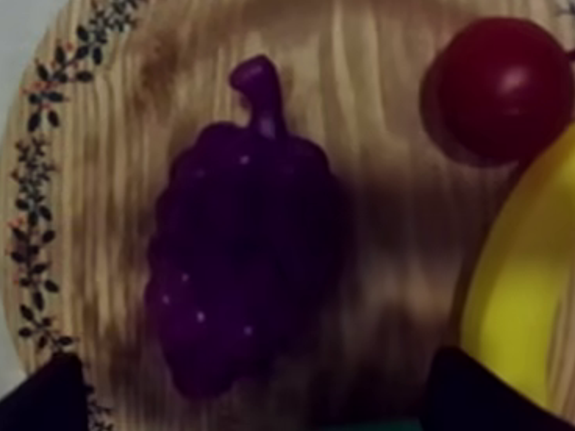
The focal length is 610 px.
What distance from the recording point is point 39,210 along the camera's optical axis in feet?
0.881

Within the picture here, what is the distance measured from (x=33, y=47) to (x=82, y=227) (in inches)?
3.67

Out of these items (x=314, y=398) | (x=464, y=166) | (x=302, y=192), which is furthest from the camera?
(x=314, y=398)

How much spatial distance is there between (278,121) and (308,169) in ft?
0.069

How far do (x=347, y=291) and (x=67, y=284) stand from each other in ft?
0.427

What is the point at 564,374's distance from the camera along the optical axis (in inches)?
9.18

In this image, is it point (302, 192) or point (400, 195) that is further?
point (400, 195)

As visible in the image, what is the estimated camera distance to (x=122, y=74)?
0.255 meters

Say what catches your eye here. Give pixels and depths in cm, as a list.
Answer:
- round wooden board (32, 197): 26.8 cm

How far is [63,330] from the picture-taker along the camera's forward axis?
0.274 m

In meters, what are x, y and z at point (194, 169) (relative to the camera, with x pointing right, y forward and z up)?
(-0.033, 0.217, 0.017)

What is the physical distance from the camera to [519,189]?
0.211 m

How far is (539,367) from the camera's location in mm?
210

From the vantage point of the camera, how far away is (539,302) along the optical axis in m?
0.205

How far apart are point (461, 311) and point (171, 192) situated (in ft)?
0.418

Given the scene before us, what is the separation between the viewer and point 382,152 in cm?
24.1

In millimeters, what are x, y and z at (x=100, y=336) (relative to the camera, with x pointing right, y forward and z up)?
(-88, 272, -57)

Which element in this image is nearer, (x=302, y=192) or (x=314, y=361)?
(x=302, y=192)
